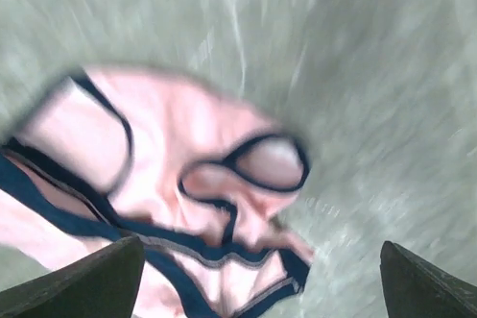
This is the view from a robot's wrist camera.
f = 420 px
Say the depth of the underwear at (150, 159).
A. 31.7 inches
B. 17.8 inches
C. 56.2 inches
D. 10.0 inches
D
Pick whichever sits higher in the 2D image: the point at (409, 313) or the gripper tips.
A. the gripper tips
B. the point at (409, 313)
A
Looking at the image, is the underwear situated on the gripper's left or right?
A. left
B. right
A
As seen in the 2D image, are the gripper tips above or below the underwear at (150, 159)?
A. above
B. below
B
